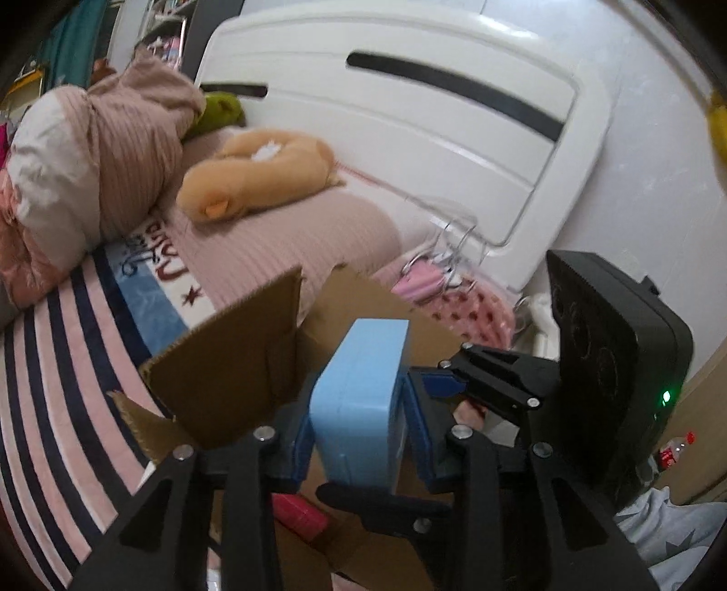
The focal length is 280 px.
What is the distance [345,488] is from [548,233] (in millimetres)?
565

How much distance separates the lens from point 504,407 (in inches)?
5.22

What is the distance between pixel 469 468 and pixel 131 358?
39.5 centimetres

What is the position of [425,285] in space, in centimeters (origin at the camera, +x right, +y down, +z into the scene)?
(10.4, -3.6, 45.2)

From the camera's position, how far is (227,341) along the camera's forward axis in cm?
17.0

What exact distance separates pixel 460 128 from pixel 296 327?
1.688ft

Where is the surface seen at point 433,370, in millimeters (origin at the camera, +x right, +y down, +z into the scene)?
(43, 38, 163)

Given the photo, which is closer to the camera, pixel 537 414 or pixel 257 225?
pixel 537 414

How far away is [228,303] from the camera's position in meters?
0.338

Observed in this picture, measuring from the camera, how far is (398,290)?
0.427 m

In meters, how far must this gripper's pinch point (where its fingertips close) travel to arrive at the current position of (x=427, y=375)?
0.047

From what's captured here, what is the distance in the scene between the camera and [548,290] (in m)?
0.553

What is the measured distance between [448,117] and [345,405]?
598 mm

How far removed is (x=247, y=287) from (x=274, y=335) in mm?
140

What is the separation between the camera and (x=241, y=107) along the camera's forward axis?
2.307 feet

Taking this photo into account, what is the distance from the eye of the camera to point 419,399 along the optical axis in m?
0.098

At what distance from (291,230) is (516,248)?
440 millimetres

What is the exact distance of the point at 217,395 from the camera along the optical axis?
0.192 meters

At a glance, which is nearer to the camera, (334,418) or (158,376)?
(334,418)

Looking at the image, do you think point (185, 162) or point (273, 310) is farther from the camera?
point (185, 162)

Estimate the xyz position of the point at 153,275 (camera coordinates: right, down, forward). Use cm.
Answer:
(-35.7, -5.5, 37.5)

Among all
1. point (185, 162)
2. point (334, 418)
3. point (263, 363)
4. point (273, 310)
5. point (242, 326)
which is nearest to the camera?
point (334, 418)

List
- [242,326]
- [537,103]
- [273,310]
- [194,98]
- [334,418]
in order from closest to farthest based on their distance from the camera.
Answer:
1. [334,418]
2. [242,326]
3. [273,310]
4. [537,103]
5. [194,98]

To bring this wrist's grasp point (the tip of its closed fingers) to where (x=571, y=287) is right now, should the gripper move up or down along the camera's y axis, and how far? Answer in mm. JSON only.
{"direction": "up", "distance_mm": 43}

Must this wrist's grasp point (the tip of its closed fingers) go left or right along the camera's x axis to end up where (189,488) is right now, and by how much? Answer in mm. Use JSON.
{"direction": "left", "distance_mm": 44}

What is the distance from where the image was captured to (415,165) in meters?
0.546

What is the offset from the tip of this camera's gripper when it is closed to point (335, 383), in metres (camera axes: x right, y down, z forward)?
(-0.010, -0.007, -0.034)
